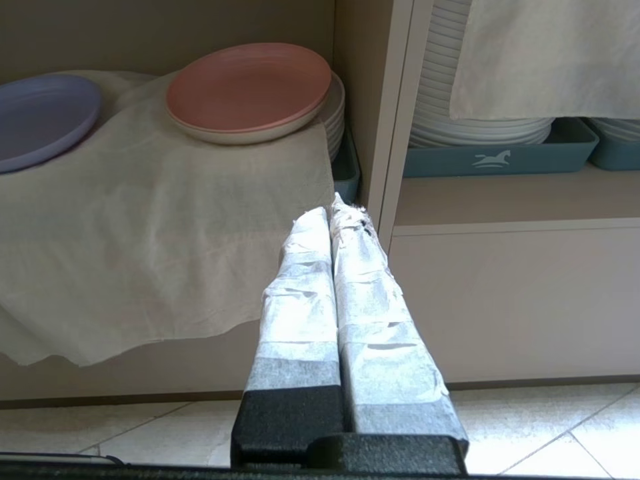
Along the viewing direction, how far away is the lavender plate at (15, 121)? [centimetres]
50.1 centimetres

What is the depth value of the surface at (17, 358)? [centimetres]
54.3 centimetres

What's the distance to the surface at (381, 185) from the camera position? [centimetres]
42.6 centimetres

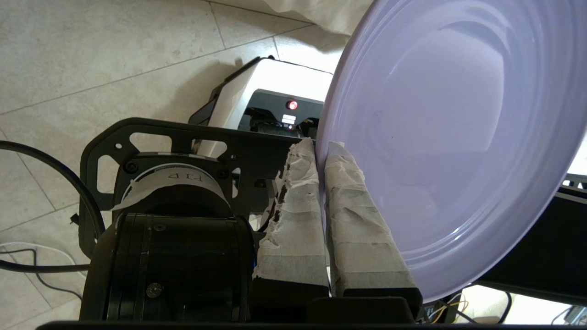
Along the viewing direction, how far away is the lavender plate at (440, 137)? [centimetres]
19.1 centimetres

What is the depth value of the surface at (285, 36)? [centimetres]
109.0 centimetres

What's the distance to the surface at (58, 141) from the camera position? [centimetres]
94.4 centimetres

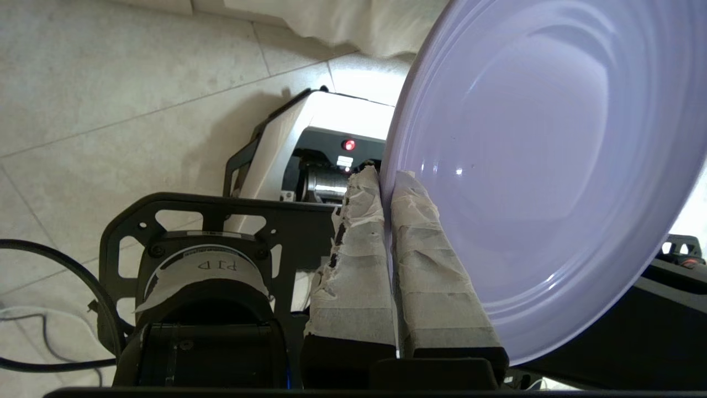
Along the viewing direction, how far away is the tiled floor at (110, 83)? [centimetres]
92.7 centimetres

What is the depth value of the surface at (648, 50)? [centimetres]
17.3 centimetres

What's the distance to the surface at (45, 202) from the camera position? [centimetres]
95.2 centimetres

